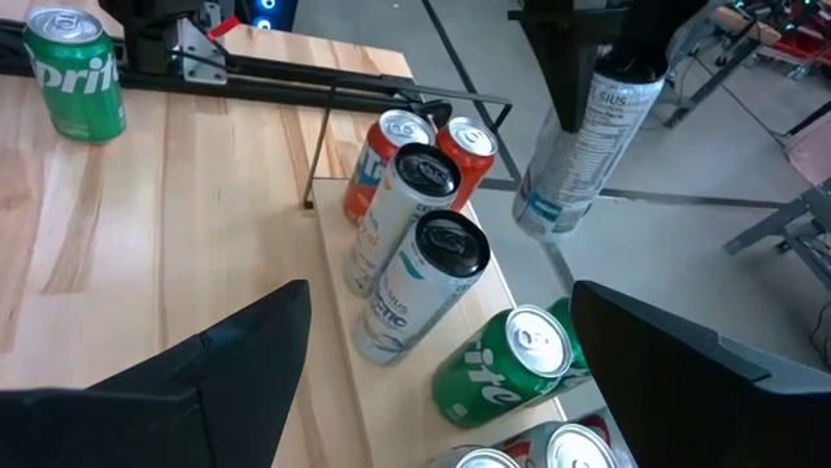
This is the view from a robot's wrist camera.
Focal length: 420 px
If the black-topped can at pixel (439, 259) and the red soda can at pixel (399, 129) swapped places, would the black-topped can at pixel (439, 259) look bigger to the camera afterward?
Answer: no
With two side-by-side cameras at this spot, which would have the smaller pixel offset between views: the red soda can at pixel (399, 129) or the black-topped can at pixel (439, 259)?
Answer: the red soda can
